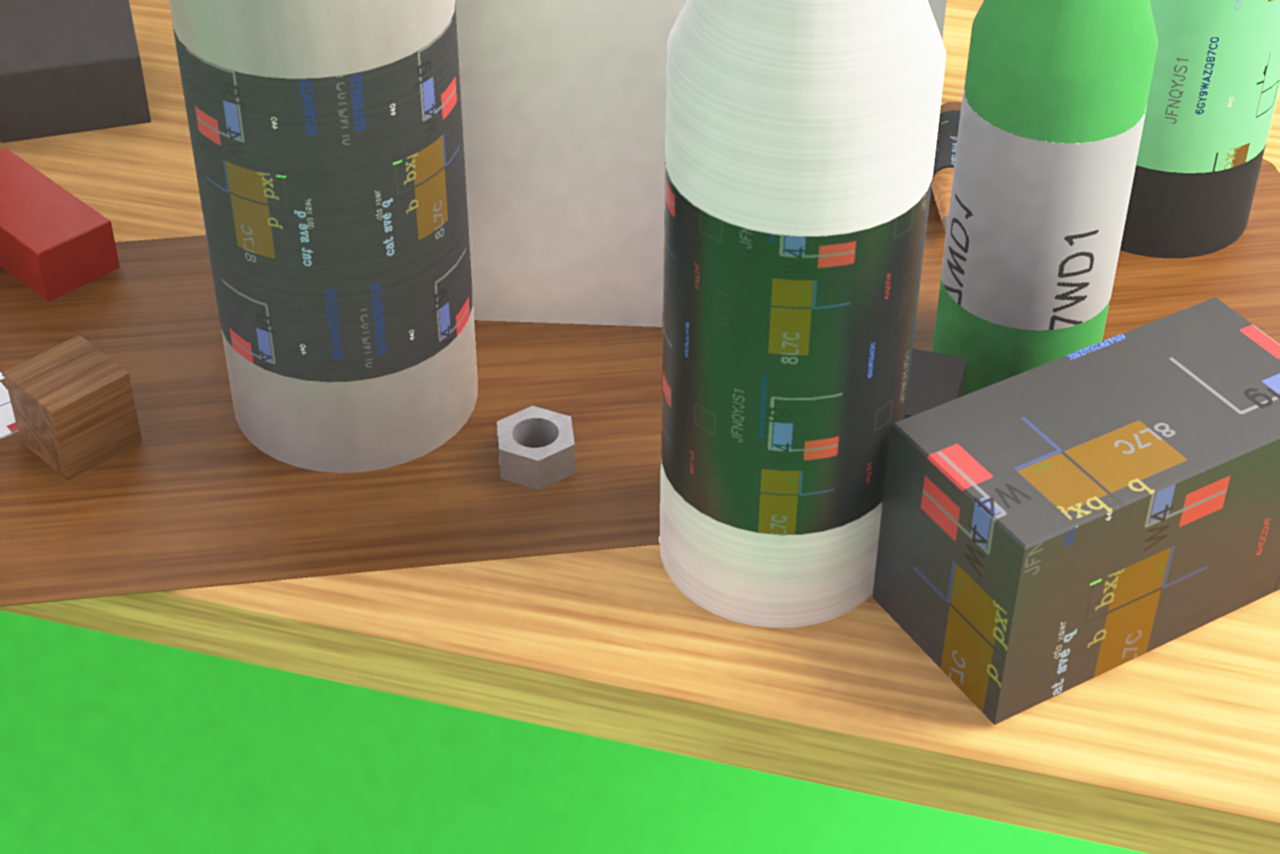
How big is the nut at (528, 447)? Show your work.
Physical size ≈ 2.6 cm
Edge pixels: (498, 449), (573, 446)
Size in pixels = √((573 - 498)² + (449 - 446)²) = 75 px
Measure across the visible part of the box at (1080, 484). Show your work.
Physical size ≈ 9.6 cm
Edge pixels: (1035, 368), (1147, 652)
Size in pixels = √((1147 - 1035)² + (652 - 368)²) = 305 px
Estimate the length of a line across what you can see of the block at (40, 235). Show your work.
Physical size ≈ 3.9 cm
Edge pixels: (13, 275), (70, 193)
Size in pixels = √((70 - 13)² + (275 - 193)²) = 100 px
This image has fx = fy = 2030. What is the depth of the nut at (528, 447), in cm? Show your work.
Depth = focal length × physical size / size in pixels = 2030 × 2.6 / 75 = 70.4 cm
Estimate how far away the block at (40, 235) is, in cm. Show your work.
Depth = focal length × physical size / size in pixels = 2030 × 3.9 / 100 = 79.2 cm
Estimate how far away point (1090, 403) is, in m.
0.613
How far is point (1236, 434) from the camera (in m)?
0.602
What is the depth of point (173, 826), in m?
1.360
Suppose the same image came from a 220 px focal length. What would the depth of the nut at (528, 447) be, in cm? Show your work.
Depth = focal length × physical size / size in pixels = 220 × 2.6 / 75 = 7.6 cm
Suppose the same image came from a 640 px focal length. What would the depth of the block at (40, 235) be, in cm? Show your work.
Depth = focal length × physical size / size in pixels = 640 × 3.9 / 100 = 25.0 cm
